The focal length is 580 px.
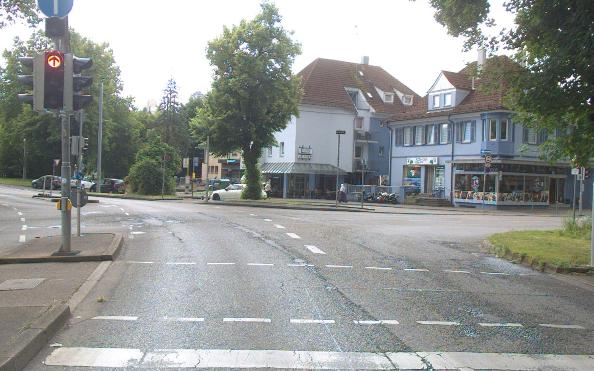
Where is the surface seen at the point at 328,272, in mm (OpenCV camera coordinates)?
(512, 1359, 9612)

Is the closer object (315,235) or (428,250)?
(428,250)

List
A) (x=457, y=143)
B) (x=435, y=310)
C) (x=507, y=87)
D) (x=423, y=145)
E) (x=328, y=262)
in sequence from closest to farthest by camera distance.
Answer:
(x=435, y=310) → (x=328, y=262) → (x=507, y=87) → (x=457, y=143) → (x=423, y=145)

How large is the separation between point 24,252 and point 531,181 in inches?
1900

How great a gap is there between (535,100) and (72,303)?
12047mm

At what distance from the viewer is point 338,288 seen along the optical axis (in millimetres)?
8232

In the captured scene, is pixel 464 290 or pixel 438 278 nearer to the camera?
pixel 464 290

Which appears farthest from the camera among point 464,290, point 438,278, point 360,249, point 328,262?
point 360,249

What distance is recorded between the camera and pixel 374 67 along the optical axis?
6712 centimetres

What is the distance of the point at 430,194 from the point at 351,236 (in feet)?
114

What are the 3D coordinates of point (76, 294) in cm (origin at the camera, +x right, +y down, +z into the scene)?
(-274, 129, 724)

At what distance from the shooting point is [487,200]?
44351 mm

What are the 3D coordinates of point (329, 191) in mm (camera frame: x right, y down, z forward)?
(2975, 545, 53801)

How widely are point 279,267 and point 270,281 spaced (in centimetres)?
137

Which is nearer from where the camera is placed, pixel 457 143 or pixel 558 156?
pixel 558 156

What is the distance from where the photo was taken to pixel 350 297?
762 centimetres

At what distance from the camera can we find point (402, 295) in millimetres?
7868

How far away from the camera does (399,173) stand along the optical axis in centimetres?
5395

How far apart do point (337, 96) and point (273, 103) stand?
24.8 m

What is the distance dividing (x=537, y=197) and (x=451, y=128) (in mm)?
8418

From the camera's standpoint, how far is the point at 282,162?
58.9 meters

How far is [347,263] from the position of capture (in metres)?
10.9

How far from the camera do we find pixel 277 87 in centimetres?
3349
